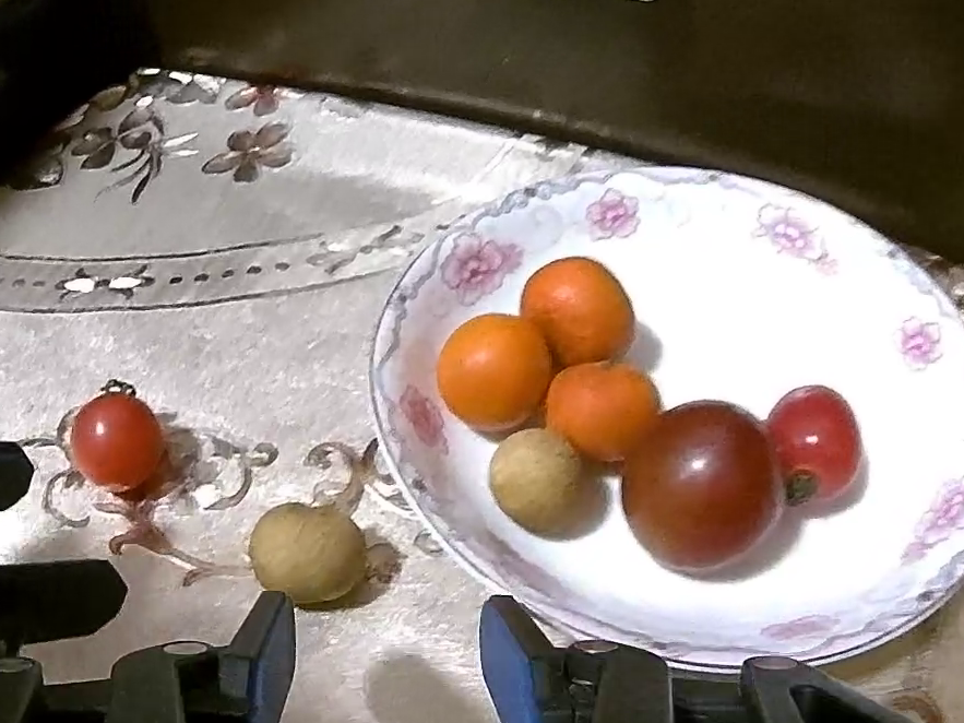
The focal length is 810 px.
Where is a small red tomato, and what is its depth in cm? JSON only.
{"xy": [813, 428], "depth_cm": 18.6}
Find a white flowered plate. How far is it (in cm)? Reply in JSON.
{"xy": [759, 291], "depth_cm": 24.8}
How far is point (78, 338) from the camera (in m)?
0.281
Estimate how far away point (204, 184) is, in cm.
33.5
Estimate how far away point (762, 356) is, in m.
0.235
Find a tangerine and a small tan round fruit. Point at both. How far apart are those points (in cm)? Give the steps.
Tangerine: at (492, 369), depth ~ 20.9 cm
Small tan round fruit: at (310, 552), depth ~ 19.4 cm
Difference across the image ~ 6.4 cm
Depth difference = 20.9 - 19.4 = 1.5 cm
Straight-line distance = sqrt(difference across the image**2 + depth difference**2) = sqrt(6.4**2 + 1.5**2) = 6.6 cm
